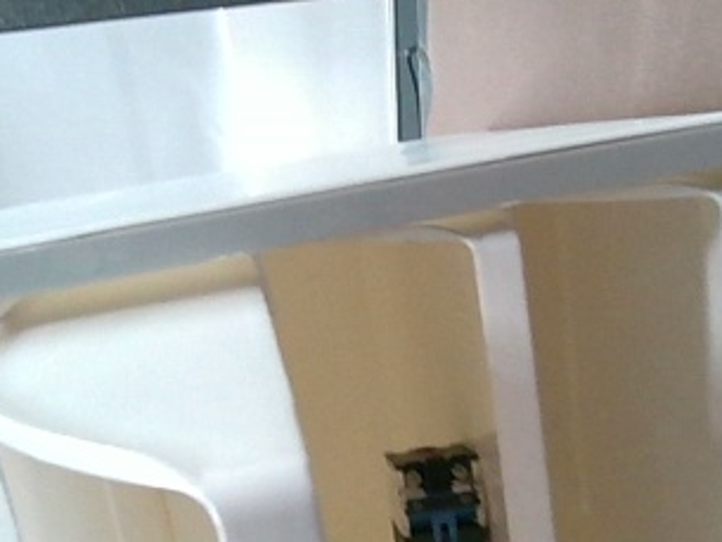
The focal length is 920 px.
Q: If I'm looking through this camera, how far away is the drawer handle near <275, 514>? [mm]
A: 119 mm
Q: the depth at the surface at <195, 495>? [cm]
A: 12.2 cm
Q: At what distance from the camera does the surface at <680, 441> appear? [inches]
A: 11.5 in
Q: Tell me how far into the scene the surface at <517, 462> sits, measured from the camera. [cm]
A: 23.7 cm
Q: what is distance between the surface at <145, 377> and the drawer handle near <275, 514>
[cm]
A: 5.3 cm
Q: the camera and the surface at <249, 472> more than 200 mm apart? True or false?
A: false
